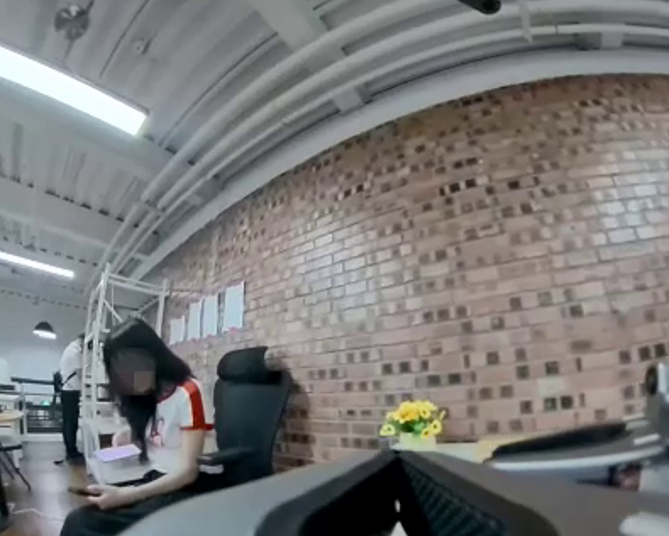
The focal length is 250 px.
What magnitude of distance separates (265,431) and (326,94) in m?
1.67

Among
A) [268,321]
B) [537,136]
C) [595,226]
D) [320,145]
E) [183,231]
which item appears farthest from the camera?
[183,231]

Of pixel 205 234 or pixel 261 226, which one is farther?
pixel 205 234

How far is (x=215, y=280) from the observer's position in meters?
1.75

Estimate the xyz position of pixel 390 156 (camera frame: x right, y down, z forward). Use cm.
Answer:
(25.5, -55.0, 121.8)

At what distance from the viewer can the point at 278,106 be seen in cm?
136.6

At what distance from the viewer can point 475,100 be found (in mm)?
1063

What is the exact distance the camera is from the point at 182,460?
0.62 metres

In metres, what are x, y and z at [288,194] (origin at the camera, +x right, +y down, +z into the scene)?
(-0.277, -0.444, 1.571)

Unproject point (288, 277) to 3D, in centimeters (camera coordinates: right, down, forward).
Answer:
(-23.5, 4.5, 132.9)

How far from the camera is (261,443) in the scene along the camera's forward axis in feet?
2.90

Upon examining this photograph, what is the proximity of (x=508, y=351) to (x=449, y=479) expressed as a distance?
2.663 feet

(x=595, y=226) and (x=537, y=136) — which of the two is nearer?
(x=595, y=226)

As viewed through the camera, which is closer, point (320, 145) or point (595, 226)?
point (595, 226)

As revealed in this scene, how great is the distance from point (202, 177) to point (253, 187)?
0.42 meters

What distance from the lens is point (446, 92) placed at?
1181mm

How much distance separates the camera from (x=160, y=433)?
0.68 metres

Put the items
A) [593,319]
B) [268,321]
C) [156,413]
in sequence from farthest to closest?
[268,321], [156,413], [593,319]

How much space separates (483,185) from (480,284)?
0.41m

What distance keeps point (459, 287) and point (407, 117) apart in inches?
37.99

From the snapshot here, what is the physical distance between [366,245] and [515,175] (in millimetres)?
673

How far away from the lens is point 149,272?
9.168 ft

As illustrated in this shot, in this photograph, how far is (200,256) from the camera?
79.29 inches
